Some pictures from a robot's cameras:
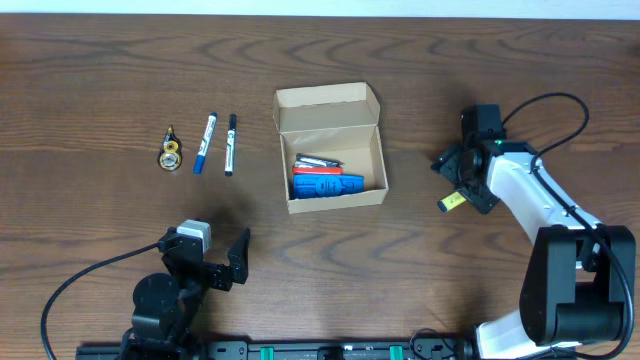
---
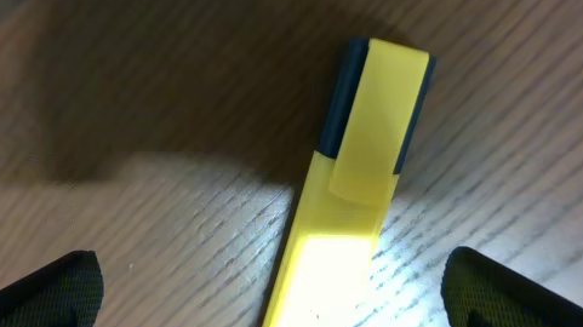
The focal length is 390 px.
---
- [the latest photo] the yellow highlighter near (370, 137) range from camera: 10.2 cm
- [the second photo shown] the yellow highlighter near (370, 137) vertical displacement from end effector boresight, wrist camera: 2.8 cm up
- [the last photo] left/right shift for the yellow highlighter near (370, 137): 2.7 cm to the right
